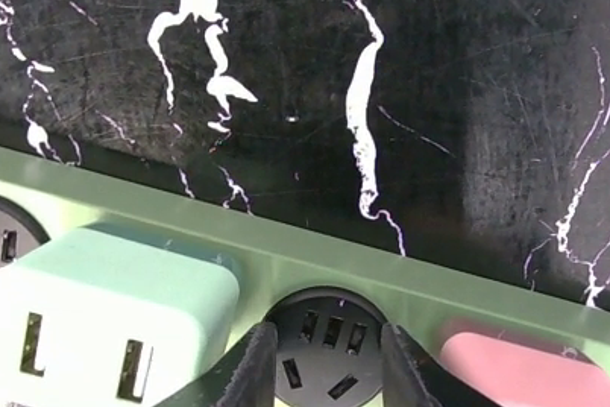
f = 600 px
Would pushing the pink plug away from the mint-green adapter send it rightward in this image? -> Yes
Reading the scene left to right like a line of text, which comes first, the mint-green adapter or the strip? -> The mint-green adapter
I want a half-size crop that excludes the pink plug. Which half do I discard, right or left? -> Right
